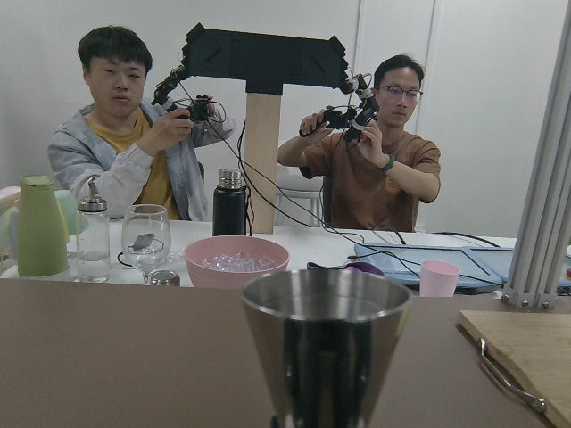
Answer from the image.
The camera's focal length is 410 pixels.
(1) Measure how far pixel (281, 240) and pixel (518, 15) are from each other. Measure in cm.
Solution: It's about 217.8cm.
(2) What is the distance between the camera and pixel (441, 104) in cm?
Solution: Close to 244.7cm.
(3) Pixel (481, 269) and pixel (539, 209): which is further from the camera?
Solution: Pixel (481, 269) is farther.
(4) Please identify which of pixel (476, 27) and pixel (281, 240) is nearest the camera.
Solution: Pixel (281, 240) is nearer.
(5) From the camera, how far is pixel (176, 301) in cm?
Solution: 55.5cm, roughly.
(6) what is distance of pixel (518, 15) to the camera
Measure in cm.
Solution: Approximately 235.9cm.
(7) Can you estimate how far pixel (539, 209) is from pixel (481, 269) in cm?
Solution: roughly 42.3cm
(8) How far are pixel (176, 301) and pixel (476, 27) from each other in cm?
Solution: Close to 249.0cm.
